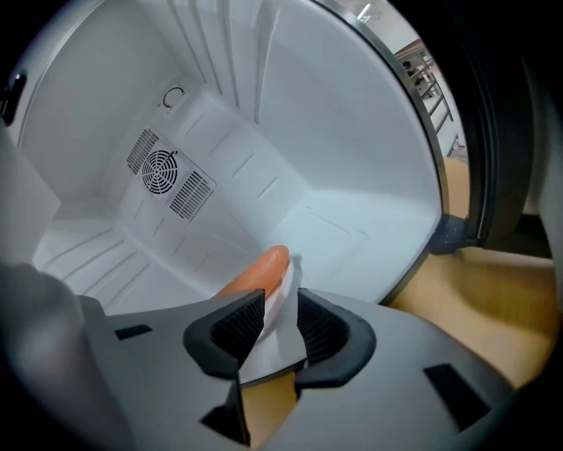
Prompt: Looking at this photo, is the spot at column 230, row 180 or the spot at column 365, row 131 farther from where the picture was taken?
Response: The more distant is the spot at column 230, row 180.

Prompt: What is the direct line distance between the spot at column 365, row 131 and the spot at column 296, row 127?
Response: Close to 8.2 cm.

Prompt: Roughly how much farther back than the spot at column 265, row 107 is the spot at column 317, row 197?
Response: 8.8 cm more distance.

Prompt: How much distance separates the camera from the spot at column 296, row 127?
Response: It's about 12.8 cm away.

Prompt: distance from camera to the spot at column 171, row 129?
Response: Somewhere near 17.2 cm.

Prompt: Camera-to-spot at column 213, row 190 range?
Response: Somewhere near 22.5 cm.

